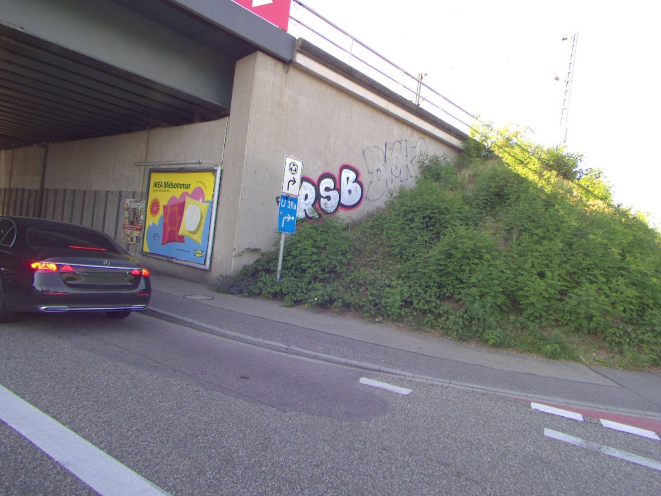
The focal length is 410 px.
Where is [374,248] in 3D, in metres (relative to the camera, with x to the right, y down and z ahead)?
(1.21, 0.02, 11.19)

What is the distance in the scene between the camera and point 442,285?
914cm

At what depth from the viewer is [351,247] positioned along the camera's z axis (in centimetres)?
1087

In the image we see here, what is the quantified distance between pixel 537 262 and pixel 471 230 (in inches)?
102

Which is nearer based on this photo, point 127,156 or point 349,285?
point 349,285

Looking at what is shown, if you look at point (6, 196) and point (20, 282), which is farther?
point (6, 196)

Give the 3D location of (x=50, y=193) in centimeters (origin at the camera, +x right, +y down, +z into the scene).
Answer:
(-1300, -242, 1969)

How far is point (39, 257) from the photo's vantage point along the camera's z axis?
5.63 meters

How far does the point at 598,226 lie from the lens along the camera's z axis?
10.7 meters

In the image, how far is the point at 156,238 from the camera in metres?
13.1

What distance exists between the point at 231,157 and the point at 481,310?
24.4ft

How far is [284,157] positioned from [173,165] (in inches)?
152

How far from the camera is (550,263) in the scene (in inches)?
339

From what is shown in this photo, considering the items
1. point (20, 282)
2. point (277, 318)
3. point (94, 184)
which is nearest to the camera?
point (20, 282)

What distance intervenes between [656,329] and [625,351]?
0.80 m

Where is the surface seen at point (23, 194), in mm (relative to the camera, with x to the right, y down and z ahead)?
(-16013, -2644, 22148)

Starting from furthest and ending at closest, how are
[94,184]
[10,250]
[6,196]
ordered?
[6,196] > [94,184] > [10,250]

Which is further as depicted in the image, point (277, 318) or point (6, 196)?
point (6, 196)

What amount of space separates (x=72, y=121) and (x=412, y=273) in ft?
49.1

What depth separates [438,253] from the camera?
9.15 meters

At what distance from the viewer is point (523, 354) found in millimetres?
7359

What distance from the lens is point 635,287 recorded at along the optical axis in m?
8.48

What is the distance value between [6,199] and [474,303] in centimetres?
2673
